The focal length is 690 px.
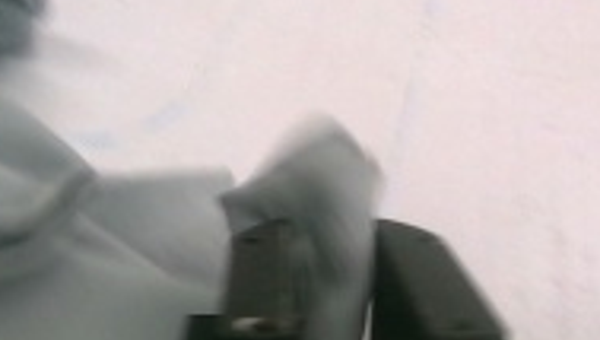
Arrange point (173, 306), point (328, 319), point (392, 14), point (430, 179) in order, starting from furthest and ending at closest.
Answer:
point (392, 14) > point (430, 179) > point (173, 306) > point (328, 319)

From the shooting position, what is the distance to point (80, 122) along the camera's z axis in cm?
21.8

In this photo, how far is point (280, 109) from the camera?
23.7 centimetres

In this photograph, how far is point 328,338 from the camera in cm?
9.8

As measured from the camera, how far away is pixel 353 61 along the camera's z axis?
26.4cm

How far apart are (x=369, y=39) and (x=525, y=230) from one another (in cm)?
10.3

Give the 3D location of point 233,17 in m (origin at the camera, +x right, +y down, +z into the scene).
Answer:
(-0.026, -0.059, 0.274)

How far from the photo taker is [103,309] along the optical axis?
162 millimetres

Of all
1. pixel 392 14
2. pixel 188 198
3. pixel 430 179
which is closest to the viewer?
pixel 188 198

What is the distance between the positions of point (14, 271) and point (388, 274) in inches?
4.08

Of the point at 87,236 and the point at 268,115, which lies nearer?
the point at 87,236

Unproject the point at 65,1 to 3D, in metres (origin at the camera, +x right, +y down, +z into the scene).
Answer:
(-0.090, -0.064, 0.266)

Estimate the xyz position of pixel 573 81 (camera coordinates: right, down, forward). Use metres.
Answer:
(0.105, -0.034, 0.277)

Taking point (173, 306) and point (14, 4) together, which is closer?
point (173, 306)

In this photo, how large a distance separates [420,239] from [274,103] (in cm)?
14.5

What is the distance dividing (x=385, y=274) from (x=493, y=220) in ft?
0.41

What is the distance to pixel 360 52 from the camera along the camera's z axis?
0.885 ft

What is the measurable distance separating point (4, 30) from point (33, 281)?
4.12 inches

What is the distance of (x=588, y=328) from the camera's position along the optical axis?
0.19 m

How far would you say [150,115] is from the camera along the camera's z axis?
8.89 inches

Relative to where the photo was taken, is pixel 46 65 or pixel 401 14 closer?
pixel 46 65

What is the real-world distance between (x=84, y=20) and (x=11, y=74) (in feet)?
0.13

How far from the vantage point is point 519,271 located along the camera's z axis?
0.655ft
